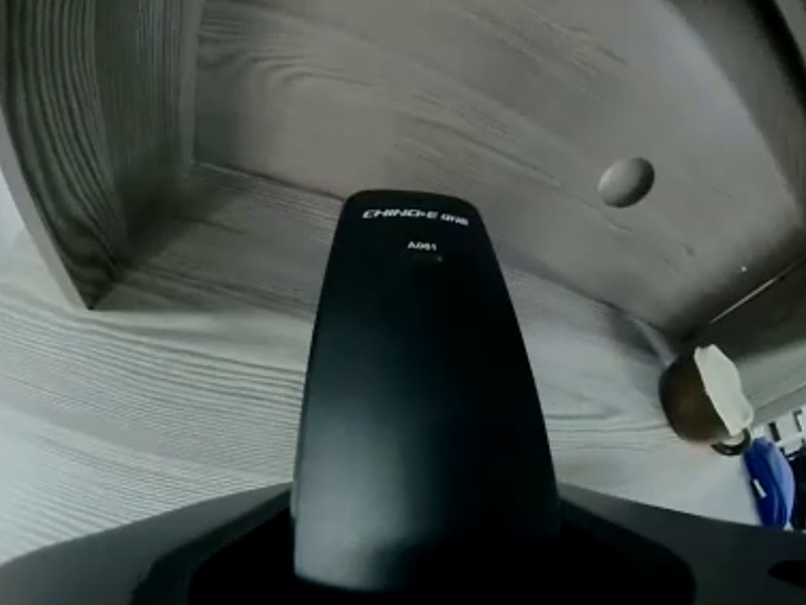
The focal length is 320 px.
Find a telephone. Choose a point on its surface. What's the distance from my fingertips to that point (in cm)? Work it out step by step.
Where the fingertips would meet: at (433, 471), depth ≈ 11.0 cm
Telephone: at (426, 394), depth ≈ 9.6 cm
Ahead = object depth - fingertip depth = 9.6 - 11.0 = -1.4 cm
Right of the fingertips ≈ -0.4 cm
Down from the fingertips ≈ -3.2 cm
Straight-line distance = √(ahead² + right² + down²) = √((-1.4)² + (-0.4)² + (-3.2)²) = 3.5 cm
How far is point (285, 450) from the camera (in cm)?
13.0
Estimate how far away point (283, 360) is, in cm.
15.1
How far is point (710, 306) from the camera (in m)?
0.344
